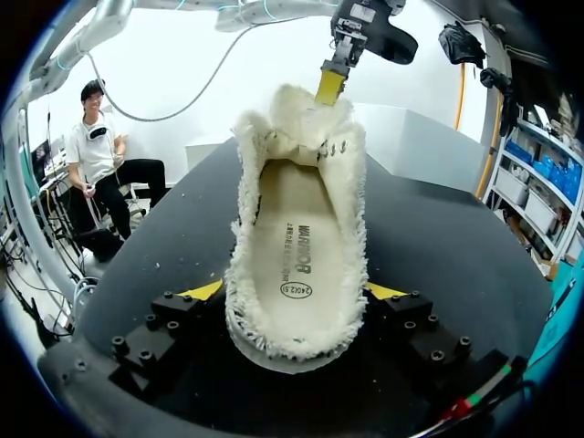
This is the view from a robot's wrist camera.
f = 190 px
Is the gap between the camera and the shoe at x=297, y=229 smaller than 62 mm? No
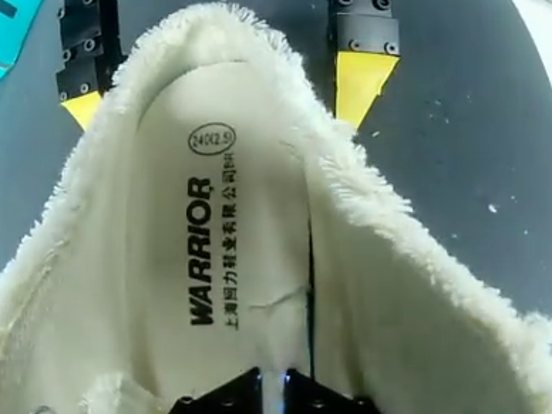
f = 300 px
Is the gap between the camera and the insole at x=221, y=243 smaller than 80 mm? No
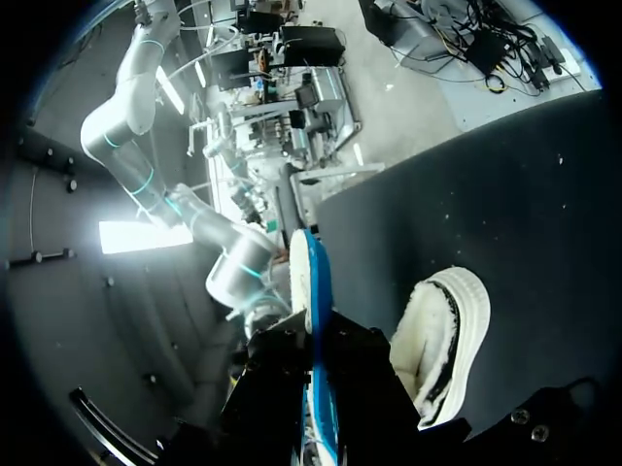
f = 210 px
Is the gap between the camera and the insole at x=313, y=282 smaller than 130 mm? Yes
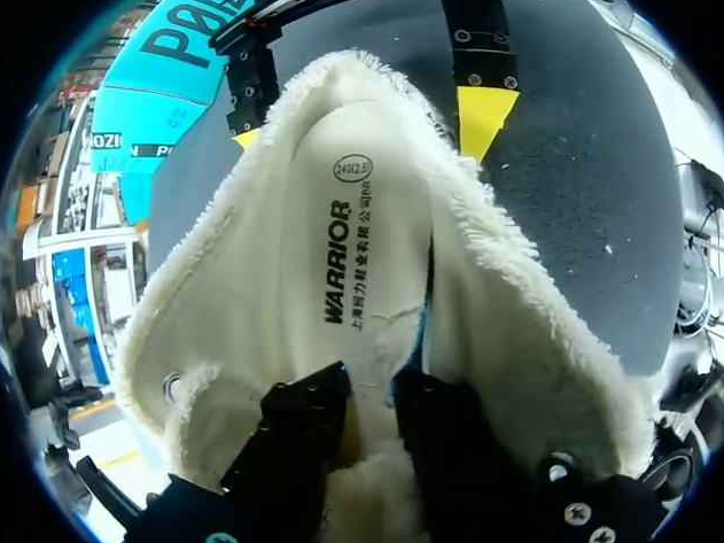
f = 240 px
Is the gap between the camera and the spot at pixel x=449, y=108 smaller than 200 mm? Yes
